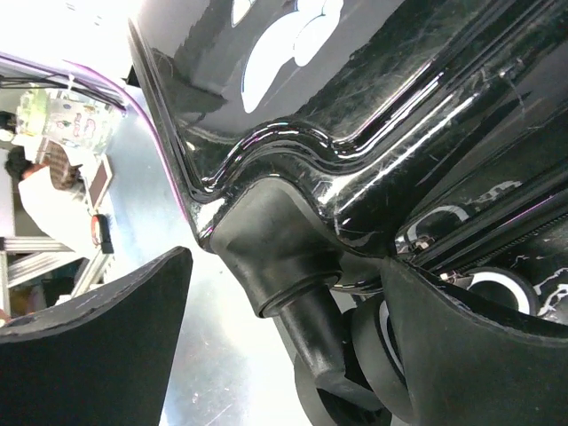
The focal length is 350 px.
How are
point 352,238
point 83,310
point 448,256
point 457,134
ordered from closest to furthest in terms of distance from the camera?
point 83,310 < point 457,134 < point 352,238 < point 448,256

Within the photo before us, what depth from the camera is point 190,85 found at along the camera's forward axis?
0.609 ft

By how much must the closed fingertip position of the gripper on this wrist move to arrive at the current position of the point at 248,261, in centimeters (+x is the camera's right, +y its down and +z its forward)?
(-1.7, 0.1, 1.3)

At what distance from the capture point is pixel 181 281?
5.41 inches

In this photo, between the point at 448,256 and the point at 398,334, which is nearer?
the point at 398,334

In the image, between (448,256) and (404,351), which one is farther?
(448,256)

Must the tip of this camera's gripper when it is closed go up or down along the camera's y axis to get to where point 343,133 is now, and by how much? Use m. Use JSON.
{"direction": "up", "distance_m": 0.050}

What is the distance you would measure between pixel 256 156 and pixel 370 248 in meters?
0.061

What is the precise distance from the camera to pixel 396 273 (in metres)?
0.127

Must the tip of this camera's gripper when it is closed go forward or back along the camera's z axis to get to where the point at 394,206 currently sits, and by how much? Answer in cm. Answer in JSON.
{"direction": "back", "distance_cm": 2.3}

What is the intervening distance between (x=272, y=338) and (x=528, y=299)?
292 millimetres

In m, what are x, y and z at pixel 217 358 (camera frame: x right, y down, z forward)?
(-0.104, 0.213, 0.518)

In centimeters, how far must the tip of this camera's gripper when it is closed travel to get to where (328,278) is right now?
2.7

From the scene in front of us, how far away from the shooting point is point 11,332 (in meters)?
0.071

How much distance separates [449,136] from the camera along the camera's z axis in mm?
111

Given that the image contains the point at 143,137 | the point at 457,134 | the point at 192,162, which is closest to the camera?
the point at 457,134

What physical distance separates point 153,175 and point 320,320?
2.039 feet

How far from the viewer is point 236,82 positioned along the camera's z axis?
0.548 feet

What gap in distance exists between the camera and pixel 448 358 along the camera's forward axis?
0.087 m

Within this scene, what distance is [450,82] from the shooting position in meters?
0.106

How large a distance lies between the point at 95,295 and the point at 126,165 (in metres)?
0.779

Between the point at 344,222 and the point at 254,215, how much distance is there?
0.041 meters

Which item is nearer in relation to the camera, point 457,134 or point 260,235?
point 457,134

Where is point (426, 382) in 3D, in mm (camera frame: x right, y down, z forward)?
(41, 48, 100)

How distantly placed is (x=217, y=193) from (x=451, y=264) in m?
0.148

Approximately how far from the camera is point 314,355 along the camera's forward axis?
6.29 inches

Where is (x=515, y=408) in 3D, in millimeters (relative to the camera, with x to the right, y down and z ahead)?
(43, 37, 66)
